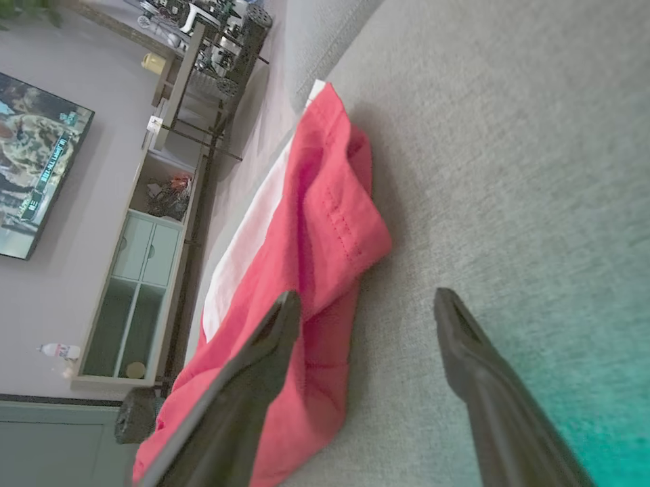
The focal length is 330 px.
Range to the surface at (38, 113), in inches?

94.7 in.

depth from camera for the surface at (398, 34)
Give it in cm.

20.0 cm.

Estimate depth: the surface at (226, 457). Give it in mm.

65 mm.

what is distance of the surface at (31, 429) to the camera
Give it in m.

2.439 m.

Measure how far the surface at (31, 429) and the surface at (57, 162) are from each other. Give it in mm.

1909 mm.

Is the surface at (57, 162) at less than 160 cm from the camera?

No.

